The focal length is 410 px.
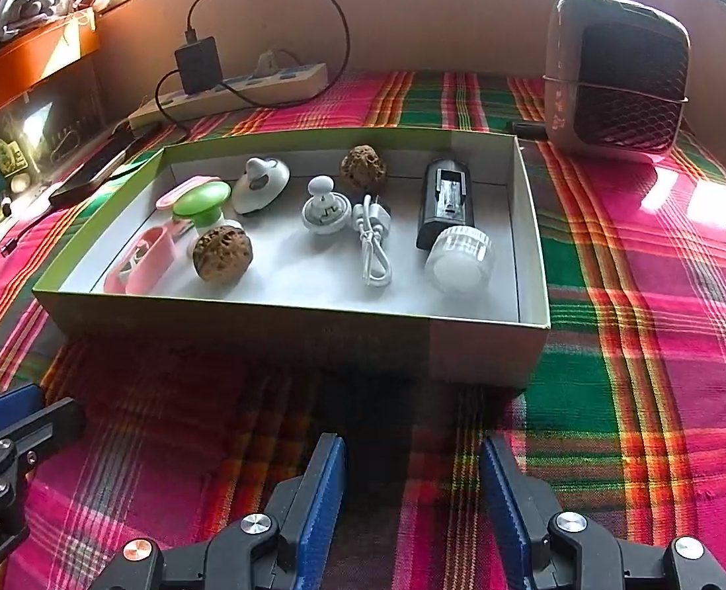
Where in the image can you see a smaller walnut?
(363,163)

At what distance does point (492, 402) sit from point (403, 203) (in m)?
0.13

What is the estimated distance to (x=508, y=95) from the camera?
1.250 ft

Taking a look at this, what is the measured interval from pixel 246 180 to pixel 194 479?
0.17 metres

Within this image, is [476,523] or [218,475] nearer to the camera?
[476,523]

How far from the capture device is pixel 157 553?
0.06 meters

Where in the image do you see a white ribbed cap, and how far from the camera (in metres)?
(458, 259), 0.156 metres

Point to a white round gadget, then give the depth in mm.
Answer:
(323, 208), 202 mm

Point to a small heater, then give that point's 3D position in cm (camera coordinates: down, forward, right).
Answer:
(620,75), at (-15.8, 20.9, 16.8)

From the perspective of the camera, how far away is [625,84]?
212mm

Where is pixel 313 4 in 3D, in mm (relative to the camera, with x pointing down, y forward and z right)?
(-373, 423, -74)

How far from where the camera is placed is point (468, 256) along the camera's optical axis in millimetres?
154

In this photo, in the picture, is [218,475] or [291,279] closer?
[218,475]

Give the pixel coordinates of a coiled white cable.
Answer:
[373,237]

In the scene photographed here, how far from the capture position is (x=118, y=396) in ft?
0.51

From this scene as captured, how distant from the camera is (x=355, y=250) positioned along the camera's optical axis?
201 millimetres

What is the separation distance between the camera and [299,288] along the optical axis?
186 mm

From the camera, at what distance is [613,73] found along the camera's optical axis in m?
0.21

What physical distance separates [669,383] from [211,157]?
11.58 inches

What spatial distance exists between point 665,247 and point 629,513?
0.16m

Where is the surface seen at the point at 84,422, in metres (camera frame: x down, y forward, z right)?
(0.050, 0.141, -0.123)

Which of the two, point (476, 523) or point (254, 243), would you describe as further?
point (254, 243)
